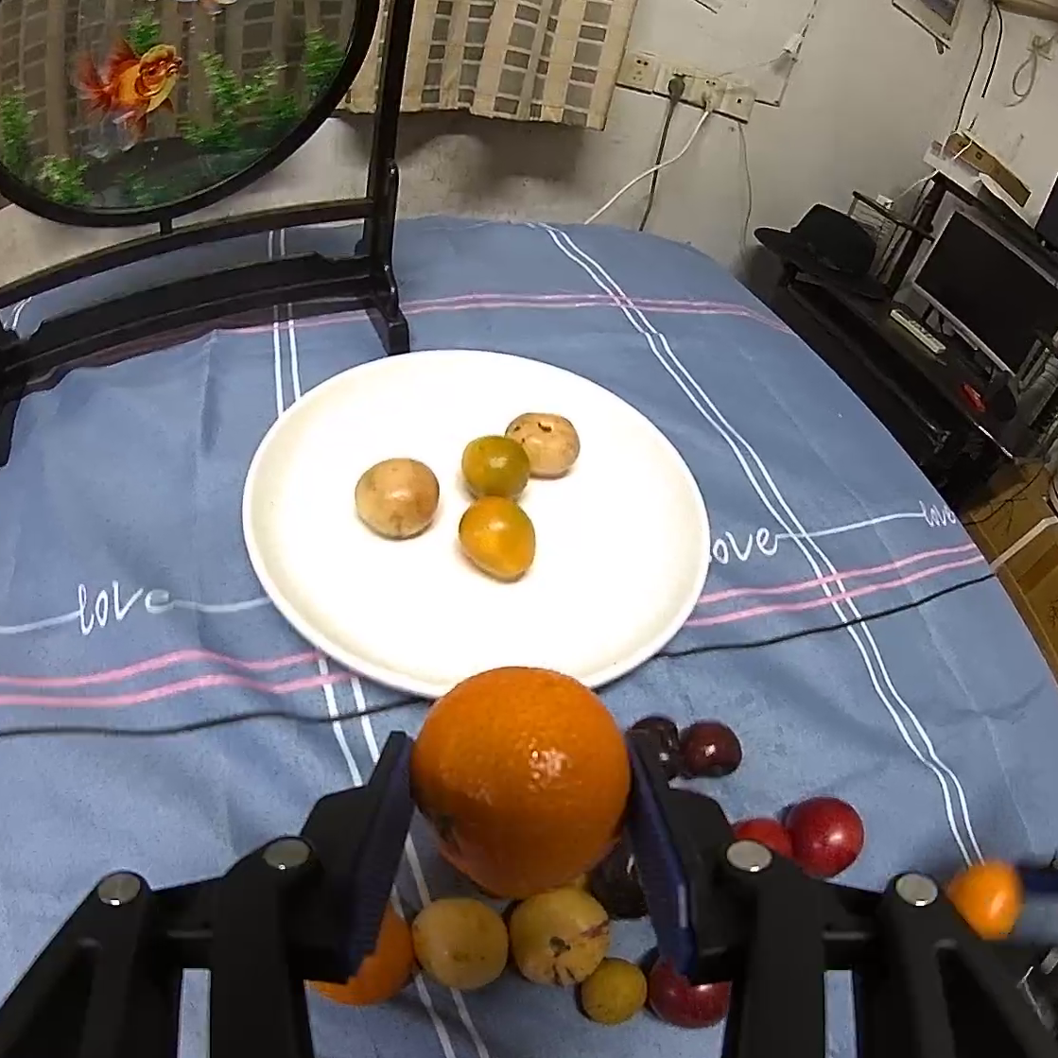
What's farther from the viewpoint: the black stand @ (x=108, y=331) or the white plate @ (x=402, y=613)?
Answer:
The black stand sits farther back.
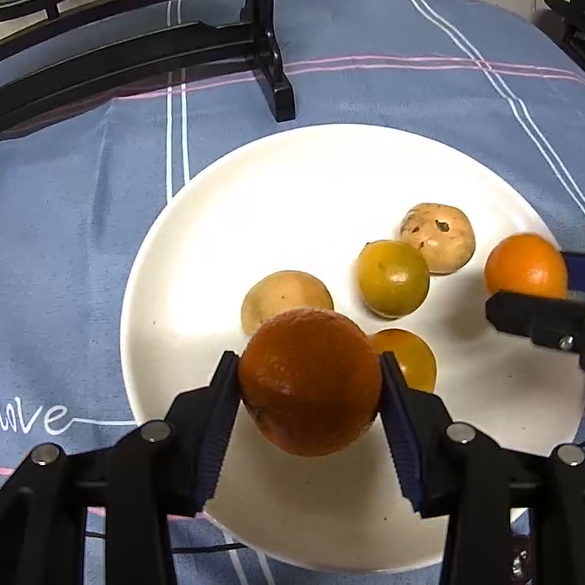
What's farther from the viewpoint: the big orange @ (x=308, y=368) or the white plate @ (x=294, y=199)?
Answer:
The white plate sits farther back.
